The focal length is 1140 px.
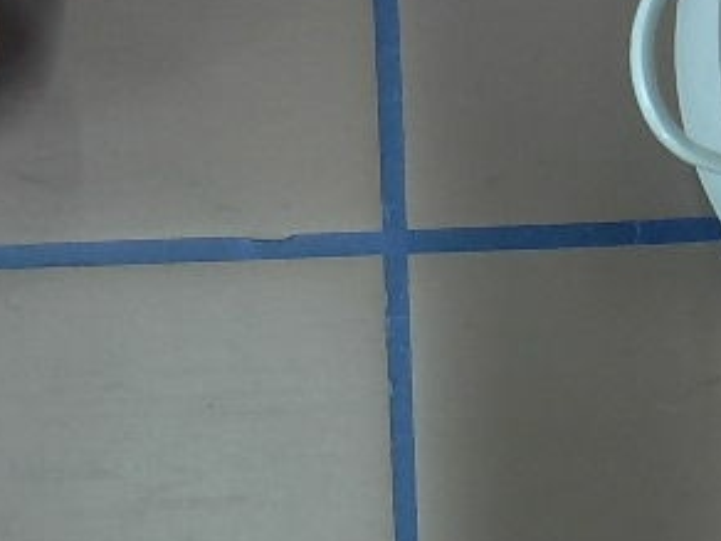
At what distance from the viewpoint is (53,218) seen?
18.57 inches

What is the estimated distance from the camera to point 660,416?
1.510 feet

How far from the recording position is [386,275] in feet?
1.52

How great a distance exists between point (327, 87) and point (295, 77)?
0.043 ft

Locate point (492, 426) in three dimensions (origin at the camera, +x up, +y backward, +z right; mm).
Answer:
(-64, -466, 54)

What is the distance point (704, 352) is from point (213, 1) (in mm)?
241

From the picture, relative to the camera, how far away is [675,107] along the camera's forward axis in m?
0.45

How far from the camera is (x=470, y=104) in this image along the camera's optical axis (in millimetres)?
456

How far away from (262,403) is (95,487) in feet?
0.26

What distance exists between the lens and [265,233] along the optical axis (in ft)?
1.53

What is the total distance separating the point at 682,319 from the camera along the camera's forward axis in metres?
0.46

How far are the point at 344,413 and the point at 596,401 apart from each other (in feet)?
0.34

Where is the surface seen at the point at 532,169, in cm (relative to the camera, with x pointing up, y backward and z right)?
(4.0, -45.6, 6.9)

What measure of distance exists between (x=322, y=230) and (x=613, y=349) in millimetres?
128

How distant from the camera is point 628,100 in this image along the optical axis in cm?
45.2

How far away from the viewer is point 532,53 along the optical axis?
45.3cm

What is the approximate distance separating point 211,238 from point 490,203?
113 millimetres

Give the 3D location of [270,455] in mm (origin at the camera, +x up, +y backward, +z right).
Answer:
(-77, -473, -37)
